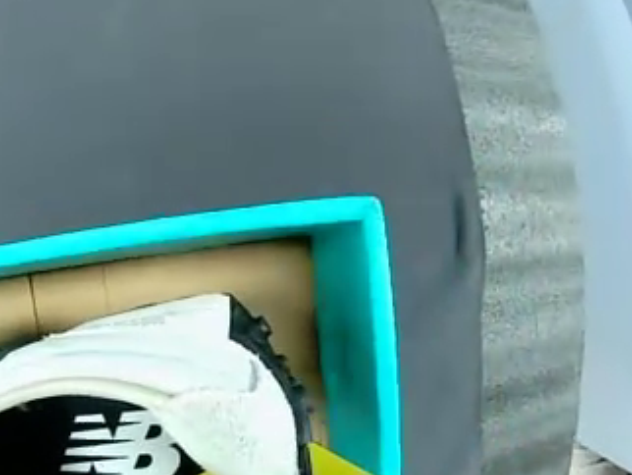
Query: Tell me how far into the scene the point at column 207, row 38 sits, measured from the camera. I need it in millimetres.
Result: 286mm.
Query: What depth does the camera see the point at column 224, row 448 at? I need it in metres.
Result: 0.089m.
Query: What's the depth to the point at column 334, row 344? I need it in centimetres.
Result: 23.0cm.
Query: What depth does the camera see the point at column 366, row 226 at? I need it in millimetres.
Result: 152mm.
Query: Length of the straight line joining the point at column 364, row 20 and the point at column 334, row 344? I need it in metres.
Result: 0.252m.
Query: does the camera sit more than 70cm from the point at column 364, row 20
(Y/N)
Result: N.
